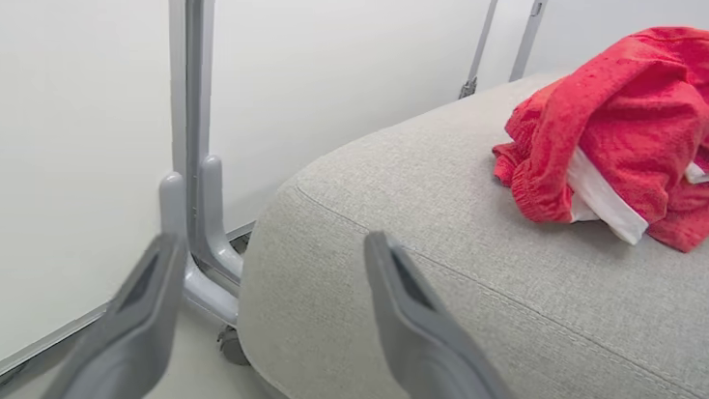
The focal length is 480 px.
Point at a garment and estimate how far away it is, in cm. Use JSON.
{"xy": [628, 153], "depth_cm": 32.2}
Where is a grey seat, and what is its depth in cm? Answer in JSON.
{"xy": [701, 365], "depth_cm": 27.9}
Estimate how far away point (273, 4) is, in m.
0.691
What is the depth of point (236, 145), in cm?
75.5
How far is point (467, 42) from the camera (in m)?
1.332
